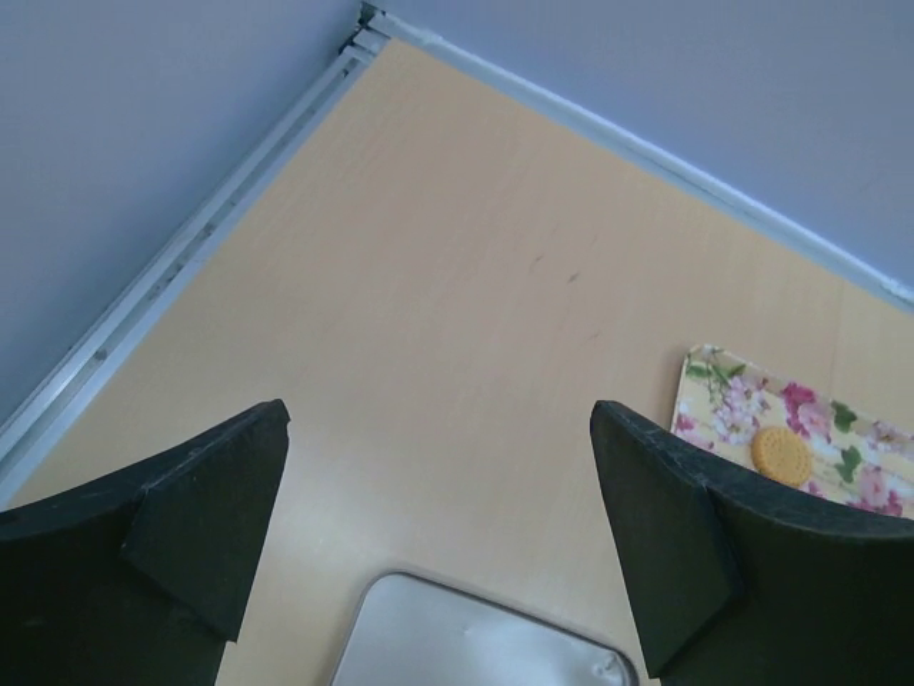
**To bring the round orange cookie within the gripper's grasp, should the gripper travel toward the camera image's left side?**
no

**If I push the floral tray @ (729, 399) from its right side, will it move toward the centre or away from the centre of the photo?**
toward the centre

